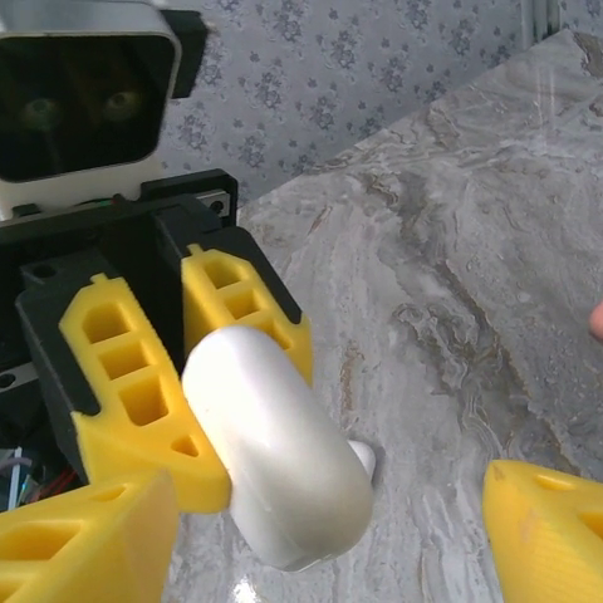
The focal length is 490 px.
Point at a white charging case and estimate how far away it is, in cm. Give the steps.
Location: (300, 505)
Opposite edges: (203, 338), (336, 555)
Size in pixels = √((336 - 203)² + (555 - 338)²) = 255 px
Real size ≈ 5.8 cm
Depth = focal length × real size / size in pixels = 490 × 5.8 / 255 = 11.1 cm
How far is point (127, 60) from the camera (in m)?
0.11
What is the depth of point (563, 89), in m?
0.59
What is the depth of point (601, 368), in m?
0.35
